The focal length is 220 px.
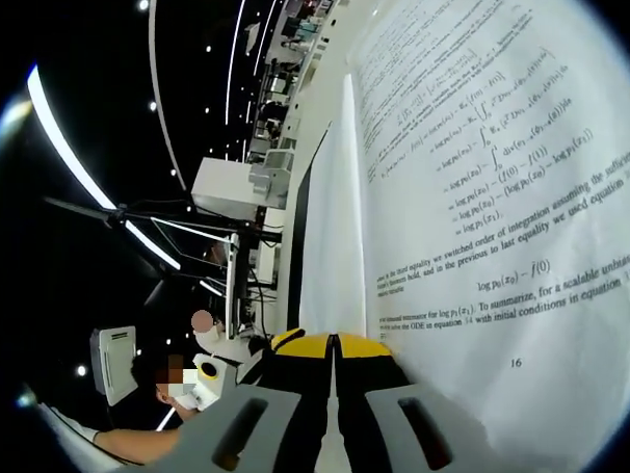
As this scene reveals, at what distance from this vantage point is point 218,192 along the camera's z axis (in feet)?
13.806

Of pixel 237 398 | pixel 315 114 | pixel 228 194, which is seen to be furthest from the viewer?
pixel 228 194

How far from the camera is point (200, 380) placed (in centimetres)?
19.3

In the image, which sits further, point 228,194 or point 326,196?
point 228,194

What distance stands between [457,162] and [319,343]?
96 millimetres

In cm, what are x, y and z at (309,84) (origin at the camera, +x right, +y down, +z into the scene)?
(-9.6, -183.0, 218.9)

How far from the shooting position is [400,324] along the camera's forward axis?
0.264 feet

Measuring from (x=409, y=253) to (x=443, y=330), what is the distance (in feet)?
0.115

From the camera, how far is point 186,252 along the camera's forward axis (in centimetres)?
72.4

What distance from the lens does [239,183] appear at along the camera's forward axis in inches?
170.94

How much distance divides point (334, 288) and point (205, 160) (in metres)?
5.288

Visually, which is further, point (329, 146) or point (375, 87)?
point (329, 146)

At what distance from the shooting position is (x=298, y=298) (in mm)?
304

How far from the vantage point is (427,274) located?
0.070 meters

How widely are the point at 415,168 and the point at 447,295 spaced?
2.17 inches

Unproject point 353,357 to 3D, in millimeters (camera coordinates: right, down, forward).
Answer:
(16, 52, 83)

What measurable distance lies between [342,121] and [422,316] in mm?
194

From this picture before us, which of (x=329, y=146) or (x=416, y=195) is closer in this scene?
(x=416, y=195)

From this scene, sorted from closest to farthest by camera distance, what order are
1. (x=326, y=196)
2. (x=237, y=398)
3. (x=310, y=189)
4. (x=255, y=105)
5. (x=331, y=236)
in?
(x=237, y=398) → (x=331, y=236) → (x=326, y=196) → (x=310, y=189) → (x=255, y=105)

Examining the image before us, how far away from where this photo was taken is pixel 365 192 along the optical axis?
13.0 centimetres

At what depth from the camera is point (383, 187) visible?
11.0cm

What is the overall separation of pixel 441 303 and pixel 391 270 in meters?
0.034

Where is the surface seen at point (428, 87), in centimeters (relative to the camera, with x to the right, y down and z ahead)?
(5.3, -7.2, 7.6)
